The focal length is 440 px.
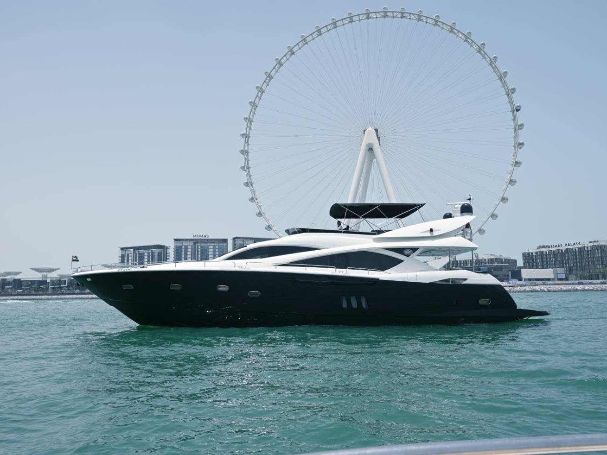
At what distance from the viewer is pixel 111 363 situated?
11038mm

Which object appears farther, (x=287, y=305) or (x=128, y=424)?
(x=287, y=305)

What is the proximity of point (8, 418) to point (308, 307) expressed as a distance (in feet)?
33.9

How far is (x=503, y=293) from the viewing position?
697 inches

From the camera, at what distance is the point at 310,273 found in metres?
16.0

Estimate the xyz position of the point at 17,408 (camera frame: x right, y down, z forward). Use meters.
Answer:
(-4.81, 3.05, 7.46)

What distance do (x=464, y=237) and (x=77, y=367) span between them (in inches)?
604

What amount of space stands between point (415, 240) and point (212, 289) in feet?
26.6

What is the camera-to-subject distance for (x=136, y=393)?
26.5 ft

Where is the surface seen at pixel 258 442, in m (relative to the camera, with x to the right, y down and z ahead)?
(-0.56, 2.73, 5.63)

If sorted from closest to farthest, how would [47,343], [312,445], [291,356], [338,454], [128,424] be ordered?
[338,454] < [312,445] < [128,424] < [291,356] < [47,343]

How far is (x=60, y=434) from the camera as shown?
20.1 ft

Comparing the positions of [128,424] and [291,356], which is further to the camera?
[291,356]

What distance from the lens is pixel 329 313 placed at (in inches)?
642

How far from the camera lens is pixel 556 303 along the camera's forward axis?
140 feet

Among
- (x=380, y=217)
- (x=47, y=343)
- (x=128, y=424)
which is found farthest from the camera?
(x=380, y=217)

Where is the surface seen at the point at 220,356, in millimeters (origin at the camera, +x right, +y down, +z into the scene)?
(-2139, 3306, 11378)

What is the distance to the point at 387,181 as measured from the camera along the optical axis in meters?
22.8

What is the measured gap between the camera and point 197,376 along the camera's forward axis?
9261 mm

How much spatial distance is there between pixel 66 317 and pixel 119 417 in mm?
28857

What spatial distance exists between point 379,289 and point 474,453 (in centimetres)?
1483

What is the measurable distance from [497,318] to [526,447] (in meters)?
17.6

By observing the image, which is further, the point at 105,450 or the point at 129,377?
the point at 129,377
